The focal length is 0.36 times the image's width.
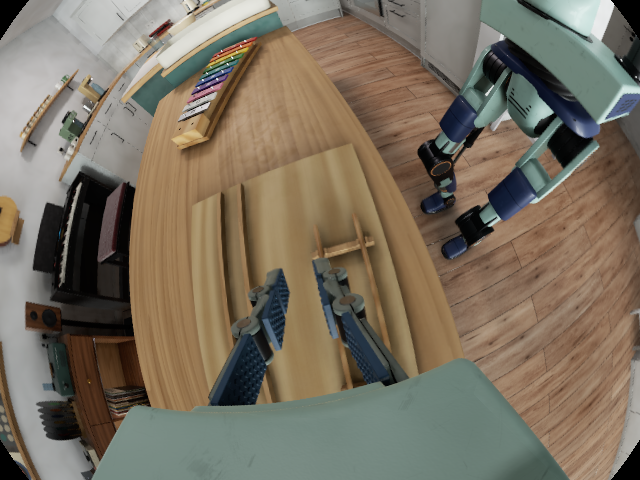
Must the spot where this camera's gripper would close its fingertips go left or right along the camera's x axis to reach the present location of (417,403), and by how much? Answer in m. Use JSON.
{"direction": "right", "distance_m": 0.033}

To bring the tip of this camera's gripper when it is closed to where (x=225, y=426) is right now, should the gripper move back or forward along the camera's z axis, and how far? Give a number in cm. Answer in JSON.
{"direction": "back", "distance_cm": 13.2}

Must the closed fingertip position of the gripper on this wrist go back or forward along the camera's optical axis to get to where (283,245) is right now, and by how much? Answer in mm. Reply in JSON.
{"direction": "forward", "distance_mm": 132}

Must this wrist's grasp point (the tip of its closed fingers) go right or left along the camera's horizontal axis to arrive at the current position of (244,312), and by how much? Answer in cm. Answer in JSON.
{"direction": "left", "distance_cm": 8.8}

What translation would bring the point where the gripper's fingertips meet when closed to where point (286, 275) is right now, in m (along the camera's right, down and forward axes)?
(-0.028, 0.010, 0.120)

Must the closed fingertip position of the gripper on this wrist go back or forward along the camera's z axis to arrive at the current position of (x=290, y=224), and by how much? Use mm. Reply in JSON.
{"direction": "forward", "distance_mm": 138}

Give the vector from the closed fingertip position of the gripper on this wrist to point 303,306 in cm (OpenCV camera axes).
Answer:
(-0.6, 4.6, 10.3)

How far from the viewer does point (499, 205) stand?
426mm

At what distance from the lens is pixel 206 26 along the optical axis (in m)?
0.461

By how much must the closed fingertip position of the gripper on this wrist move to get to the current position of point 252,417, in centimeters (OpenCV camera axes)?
(0.0, 0.2, -12.9)

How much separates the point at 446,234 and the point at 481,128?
0.607m

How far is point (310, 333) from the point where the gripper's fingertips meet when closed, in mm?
120

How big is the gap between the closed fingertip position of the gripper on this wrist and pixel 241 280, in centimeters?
16.6

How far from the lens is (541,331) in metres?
0.717

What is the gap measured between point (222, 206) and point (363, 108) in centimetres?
139.8

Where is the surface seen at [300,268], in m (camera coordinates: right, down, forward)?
(-0.024, 0.036, 0.283)

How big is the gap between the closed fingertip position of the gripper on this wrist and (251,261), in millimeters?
160

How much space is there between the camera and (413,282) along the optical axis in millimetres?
250

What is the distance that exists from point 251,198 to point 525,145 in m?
1.710

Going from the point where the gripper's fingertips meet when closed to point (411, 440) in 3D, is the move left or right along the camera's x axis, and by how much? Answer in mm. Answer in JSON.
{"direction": "right", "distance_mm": 29}
